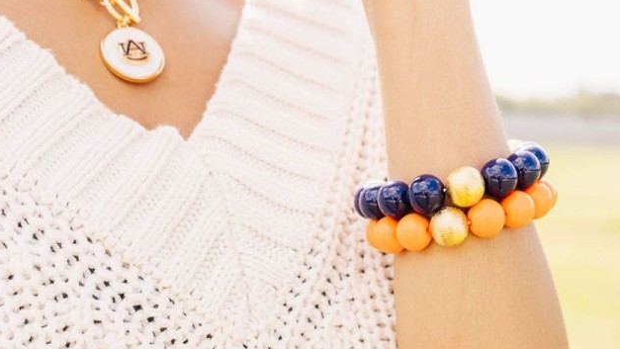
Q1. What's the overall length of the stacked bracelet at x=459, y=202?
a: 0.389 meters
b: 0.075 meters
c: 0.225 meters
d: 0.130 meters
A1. b: 0.075 meters

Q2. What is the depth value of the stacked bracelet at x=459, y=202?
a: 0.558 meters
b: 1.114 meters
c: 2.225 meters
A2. a: 0.558 meters

